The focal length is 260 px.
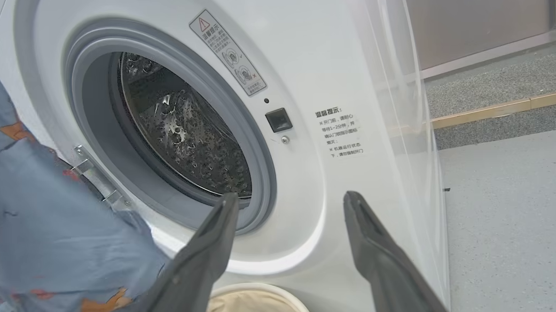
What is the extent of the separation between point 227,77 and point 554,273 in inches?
25.77

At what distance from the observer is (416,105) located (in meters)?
0.390

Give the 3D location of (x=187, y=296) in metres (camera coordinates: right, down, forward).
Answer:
(-0.023, 0.035, 0.065)

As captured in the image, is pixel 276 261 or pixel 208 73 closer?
pixel 208 73

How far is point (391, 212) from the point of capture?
0.251 m

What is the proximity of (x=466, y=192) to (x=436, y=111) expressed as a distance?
0.960ft

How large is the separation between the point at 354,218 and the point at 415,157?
10.24 inches

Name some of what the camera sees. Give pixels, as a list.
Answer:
- drum (181, 131)

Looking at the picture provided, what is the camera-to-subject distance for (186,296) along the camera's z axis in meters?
0.065

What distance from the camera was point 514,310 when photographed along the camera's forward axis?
0.418 metres

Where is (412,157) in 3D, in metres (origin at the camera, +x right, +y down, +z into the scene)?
(0.150, 0.001, 0.285)

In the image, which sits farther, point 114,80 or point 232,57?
point 114,80

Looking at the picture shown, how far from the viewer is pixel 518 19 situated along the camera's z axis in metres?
0.831

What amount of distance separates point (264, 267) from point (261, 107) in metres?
0.304

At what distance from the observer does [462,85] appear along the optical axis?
88.8 cm

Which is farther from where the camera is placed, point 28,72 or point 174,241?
point 174,241

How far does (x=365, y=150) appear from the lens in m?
0.223

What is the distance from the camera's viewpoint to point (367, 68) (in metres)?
0.188
